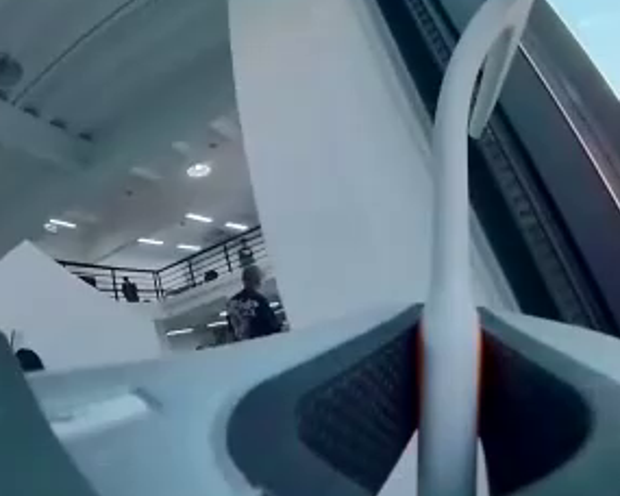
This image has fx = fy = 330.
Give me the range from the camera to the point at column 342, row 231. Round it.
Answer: 37 centimeters.
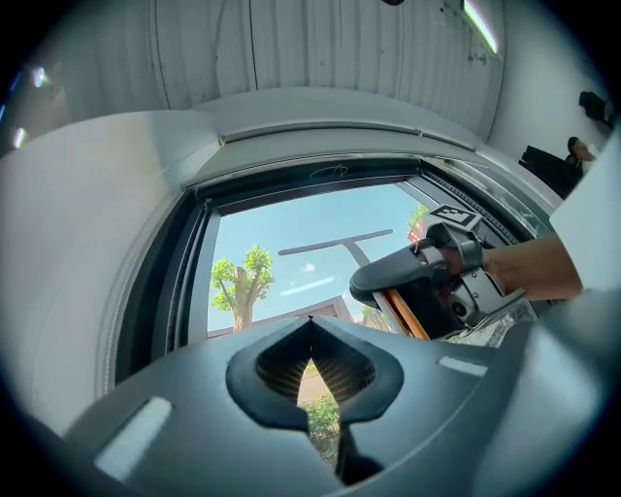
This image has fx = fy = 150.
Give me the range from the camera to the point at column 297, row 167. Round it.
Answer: 37 centimeters.
